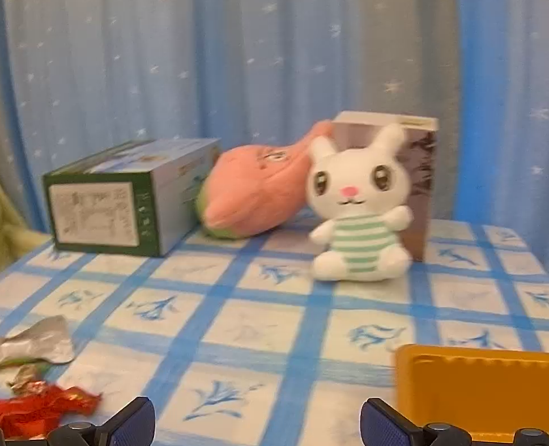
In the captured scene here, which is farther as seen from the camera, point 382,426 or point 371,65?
point 371,65

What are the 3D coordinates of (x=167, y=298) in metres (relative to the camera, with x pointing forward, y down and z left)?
(0.477, 0.085, 0.123)

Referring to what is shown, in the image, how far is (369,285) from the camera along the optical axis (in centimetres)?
49.2

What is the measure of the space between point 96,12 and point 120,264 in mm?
759

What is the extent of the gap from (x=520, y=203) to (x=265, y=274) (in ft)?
1.59

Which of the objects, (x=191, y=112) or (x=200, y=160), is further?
(x=191, y=112)

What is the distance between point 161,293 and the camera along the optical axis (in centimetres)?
48.6

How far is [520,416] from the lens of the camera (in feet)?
0.88

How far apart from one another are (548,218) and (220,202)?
21.86 inches

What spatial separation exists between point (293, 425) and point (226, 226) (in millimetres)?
336

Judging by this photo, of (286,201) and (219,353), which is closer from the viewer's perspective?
(219,353)

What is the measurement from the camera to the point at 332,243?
0.50m

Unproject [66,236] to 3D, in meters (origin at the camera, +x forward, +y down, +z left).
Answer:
(0.603, 0.010, 0.319)

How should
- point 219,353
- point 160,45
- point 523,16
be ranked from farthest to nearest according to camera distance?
point 160,45, point 523,16, point 219,353

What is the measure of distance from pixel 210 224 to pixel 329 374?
27.4 cm

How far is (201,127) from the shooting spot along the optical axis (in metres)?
0.92

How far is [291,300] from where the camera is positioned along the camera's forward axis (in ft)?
1.52

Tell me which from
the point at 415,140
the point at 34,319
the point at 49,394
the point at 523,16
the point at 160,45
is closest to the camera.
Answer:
the point at 49,394

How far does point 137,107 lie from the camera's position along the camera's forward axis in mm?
956

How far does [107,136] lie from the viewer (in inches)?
41.90

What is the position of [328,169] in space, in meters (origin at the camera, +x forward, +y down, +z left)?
(0.498, -0.064, -0.064)

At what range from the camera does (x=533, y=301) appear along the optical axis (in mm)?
450

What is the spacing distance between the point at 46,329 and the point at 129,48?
2.457 feet
